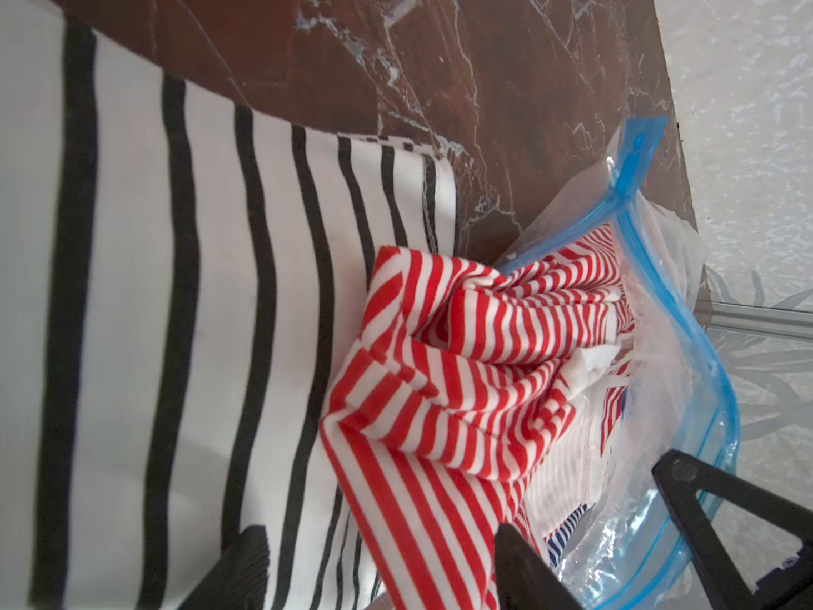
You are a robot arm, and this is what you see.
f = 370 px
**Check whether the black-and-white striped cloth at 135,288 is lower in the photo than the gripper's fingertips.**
No.

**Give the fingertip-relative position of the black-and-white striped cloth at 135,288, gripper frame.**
It's 4.7 centimetres left, 6.3 centimetres up and 0.5 centimetres forward.

